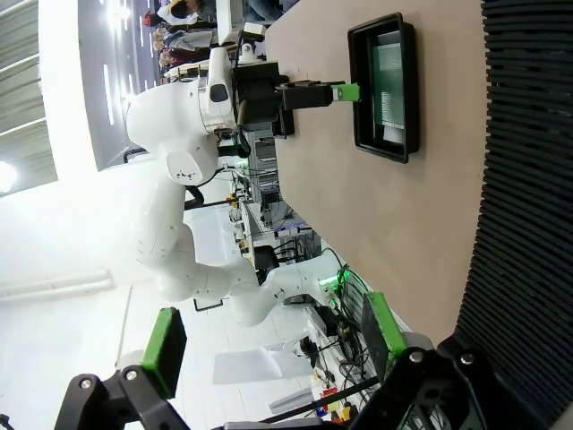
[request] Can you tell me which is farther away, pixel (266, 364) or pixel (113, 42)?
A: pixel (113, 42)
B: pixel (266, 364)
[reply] A: pixel (113, 42)
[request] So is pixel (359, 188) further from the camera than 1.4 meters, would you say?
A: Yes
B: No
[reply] B: No
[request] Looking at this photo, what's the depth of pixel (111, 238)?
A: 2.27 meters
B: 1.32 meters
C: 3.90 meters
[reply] C: 3.90 meters
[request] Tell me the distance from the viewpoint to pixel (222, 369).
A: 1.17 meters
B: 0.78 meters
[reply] A: 1.17 meters
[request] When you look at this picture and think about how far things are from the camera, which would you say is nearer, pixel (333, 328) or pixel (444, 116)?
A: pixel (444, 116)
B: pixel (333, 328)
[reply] A: pixel (444, 116)
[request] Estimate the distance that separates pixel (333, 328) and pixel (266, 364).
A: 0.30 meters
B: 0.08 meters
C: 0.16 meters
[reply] A: 0.30 meters
